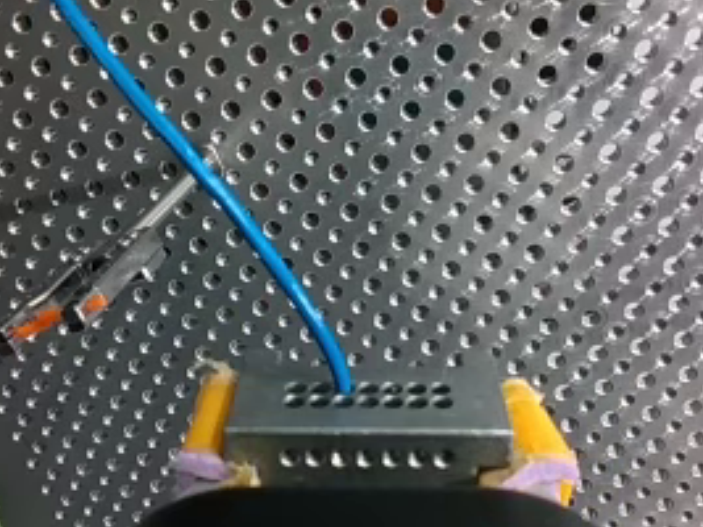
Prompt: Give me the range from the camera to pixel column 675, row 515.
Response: 427 mm

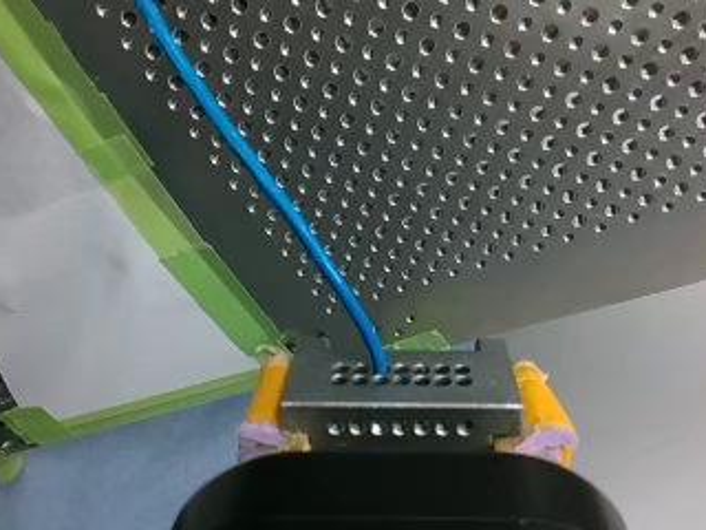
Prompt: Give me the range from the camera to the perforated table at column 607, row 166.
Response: 383 mm

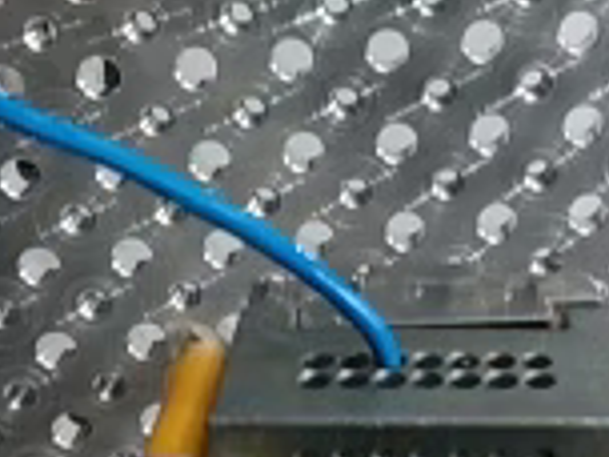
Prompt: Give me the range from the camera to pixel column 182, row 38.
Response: 251 mm

